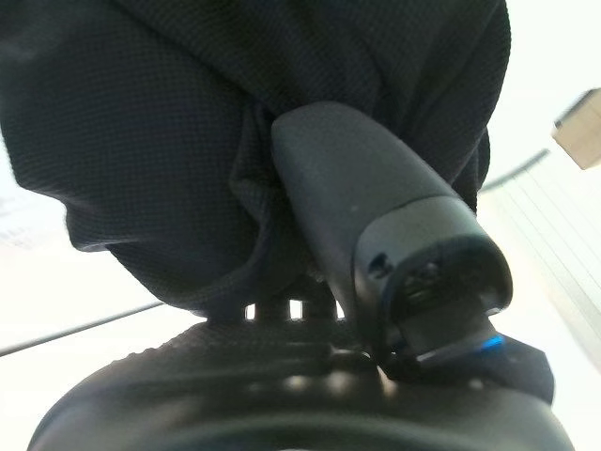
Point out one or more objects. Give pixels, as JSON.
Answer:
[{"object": "cloth", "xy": [189, 121]}]

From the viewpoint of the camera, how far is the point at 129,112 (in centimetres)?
7.3

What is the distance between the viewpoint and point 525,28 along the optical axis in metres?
0.534
